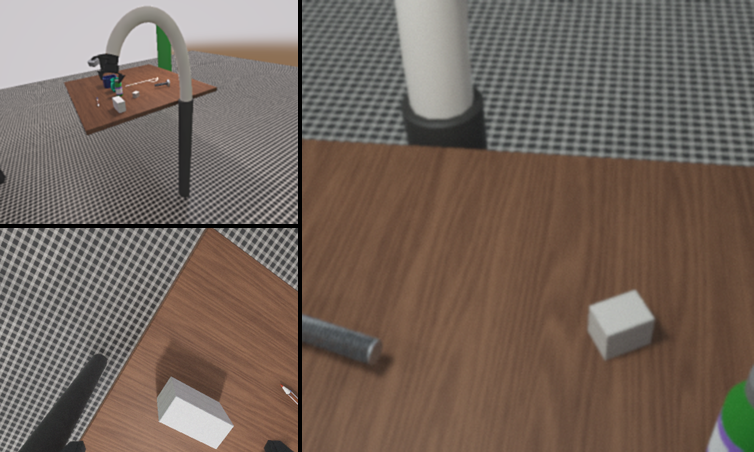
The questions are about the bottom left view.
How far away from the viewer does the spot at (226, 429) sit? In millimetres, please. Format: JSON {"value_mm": 283}
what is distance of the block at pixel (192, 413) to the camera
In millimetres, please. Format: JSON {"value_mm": 276}
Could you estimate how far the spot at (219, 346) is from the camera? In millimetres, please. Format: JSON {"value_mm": 321}
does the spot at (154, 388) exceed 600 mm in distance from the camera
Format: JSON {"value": false}
